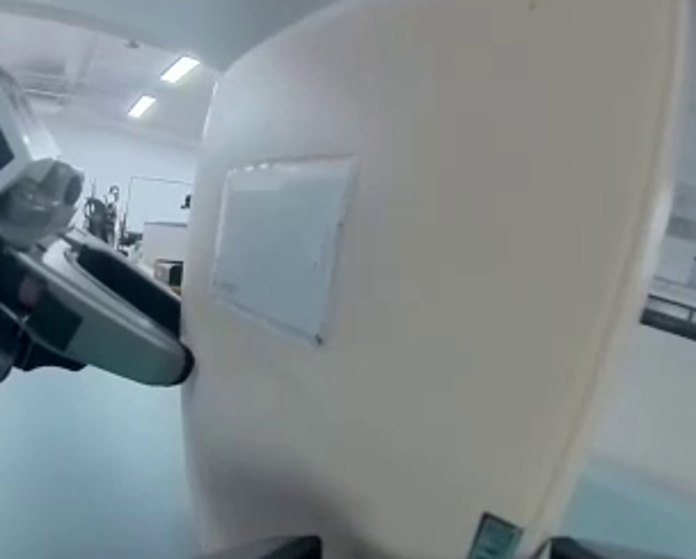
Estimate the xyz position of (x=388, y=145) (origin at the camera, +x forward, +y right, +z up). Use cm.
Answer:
(8.8, 0.9, 3.4)

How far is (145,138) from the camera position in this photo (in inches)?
221.68

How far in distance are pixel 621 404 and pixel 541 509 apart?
0.547m

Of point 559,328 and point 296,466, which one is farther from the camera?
point 296,466

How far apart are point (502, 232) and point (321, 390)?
0.064 metres

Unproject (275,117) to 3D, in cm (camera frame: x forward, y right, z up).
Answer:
(12.8, -2.7, 5.9)

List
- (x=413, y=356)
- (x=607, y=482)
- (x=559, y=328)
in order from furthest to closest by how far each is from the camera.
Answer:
(x=607, y=482), (x=413, y=356), (x=559, y=328)

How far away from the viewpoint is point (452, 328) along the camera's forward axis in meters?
0.069

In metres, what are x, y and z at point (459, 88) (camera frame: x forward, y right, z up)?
(0.075, 0.023, 0.045)

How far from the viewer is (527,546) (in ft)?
0.172

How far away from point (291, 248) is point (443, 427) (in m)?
0.070

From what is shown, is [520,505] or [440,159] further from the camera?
[440,159]

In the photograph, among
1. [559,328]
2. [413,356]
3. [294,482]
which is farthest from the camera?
[294,482]

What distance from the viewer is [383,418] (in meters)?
0.079

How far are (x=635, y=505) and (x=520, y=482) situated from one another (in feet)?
1.555

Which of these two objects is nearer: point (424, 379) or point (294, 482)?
point (424, 379)

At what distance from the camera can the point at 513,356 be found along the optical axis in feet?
0.192

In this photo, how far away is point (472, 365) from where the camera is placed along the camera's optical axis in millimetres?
64

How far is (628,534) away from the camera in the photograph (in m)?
0.231

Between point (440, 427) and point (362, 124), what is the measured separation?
81mm

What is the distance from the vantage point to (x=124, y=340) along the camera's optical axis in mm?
147

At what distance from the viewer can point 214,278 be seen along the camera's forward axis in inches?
5.45

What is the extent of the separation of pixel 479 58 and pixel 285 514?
143mm
